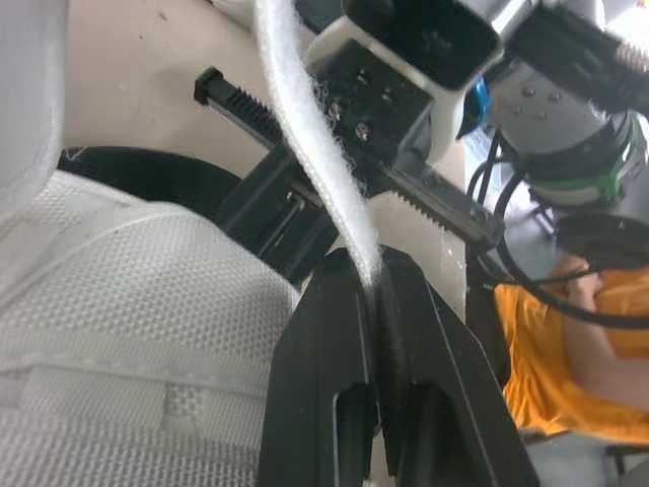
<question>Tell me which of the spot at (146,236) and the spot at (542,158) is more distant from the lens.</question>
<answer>The spot at (542,158).</answer>
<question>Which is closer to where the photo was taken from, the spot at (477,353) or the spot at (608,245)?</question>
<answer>The spot at (477,353).</answer>
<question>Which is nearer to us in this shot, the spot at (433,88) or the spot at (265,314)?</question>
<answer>The spot at (265,314).</answer>
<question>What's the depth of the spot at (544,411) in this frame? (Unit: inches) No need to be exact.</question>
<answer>32 inches.</answer>
